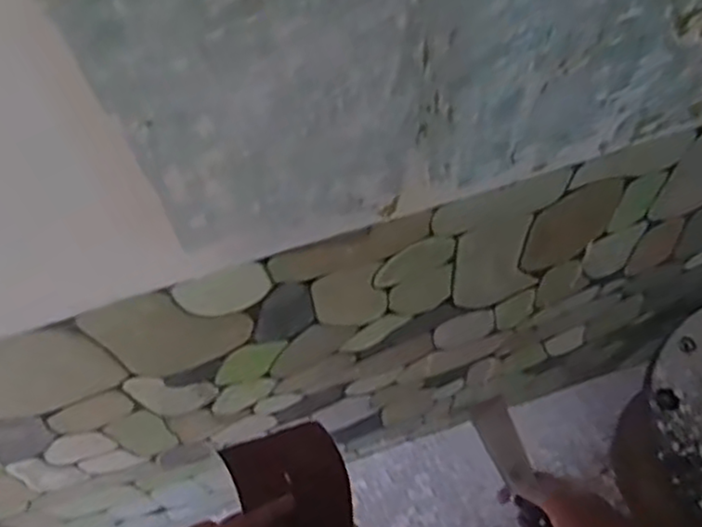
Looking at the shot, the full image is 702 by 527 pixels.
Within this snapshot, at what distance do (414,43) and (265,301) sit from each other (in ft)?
1.12

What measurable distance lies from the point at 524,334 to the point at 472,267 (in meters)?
0.36

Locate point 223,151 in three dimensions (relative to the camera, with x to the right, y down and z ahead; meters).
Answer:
(-0.089, -0.076, 0.499)

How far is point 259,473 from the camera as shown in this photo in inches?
19.29

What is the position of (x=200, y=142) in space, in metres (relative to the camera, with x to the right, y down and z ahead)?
(-0.102, -0.080, 0.484)

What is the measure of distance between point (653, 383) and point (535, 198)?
658 mm

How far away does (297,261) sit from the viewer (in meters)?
0.67

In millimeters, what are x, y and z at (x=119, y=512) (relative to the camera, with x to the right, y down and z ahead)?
(-427, 460, 1256)

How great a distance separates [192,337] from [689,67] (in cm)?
52.8

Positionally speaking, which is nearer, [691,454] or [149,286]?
[149,286]

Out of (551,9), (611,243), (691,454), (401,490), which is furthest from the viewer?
(401,490)

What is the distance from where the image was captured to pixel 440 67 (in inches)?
19.48

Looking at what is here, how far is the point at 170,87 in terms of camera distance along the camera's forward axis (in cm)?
43.1

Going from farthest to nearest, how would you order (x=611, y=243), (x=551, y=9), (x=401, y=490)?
1. (x=401, y=490)
2. (x=611, y=243)
3. (x=551, y=9)

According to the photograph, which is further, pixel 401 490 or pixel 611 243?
pixel 401 490

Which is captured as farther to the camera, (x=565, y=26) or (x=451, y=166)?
(x=451, y=166)

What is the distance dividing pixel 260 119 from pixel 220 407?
556 millimetres

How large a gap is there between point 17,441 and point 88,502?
1.164 feet

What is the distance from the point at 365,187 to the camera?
0.59 meters

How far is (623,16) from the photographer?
1.684 feet

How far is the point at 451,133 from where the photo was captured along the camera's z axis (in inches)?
22.27

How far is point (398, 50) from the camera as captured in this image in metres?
0.47

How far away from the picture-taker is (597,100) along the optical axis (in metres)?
0.60
